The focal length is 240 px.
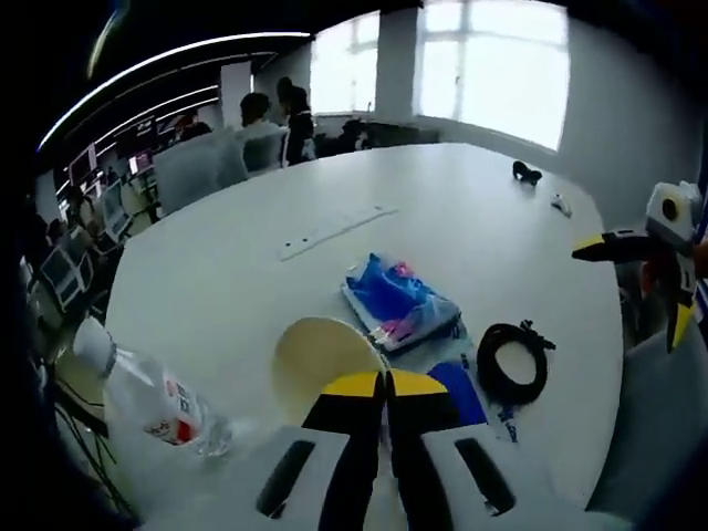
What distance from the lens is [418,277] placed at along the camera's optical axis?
0.35 meters

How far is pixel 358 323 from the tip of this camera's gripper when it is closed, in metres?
0.16

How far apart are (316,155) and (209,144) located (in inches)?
65.17

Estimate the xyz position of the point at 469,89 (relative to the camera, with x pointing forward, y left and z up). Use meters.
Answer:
(1.733, -0.968, 1.911)

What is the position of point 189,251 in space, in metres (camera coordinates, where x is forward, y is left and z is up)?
(0.400, 0.419, 0.047)

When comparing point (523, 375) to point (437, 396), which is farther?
point (523, 375)

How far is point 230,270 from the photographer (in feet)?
1.16

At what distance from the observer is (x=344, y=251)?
398 mm

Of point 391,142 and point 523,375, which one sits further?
point 391,142

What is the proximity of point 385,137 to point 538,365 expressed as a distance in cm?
274.0

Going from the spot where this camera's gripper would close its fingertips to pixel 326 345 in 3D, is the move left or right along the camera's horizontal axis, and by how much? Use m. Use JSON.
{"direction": "left", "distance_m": 0.025}

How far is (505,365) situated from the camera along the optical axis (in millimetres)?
231

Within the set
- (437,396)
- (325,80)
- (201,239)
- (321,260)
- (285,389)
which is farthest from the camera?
(325,80)

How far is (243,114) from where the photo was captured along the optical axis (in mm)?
1223

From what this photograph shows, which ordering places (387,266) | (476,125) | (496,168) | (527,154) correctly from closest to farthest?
(387,266)
(496,168)
(527,154)
(476,125)

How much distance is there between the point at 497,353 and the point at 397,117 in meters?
2.97

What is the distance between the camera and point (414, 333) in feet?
0.76

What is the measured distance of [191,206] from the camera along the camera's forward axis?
0.61m

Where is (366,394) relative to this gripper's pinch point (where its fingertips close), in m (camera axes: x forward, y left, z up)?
(-0.034, 0.002, -0.001)

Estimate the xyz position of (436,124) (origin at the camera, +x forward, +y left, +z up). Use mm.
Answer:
(2174, -668, 1653)

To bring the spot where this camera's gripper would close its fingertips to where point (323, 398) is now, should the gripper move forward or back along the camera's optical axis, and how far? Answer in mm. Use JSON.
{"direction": "back", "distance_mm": 38}

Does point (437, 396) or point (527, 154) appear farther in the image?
point (527, 154)

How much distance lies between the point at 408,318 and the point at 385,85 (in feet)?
10.38

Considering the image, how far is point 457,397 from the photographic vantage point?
198 mm

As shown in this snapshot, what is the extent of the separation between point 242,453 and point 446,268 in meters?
0.38

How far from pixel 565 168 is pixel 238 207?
2.42 metres

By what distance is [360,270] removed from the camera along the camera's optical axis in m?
0.33
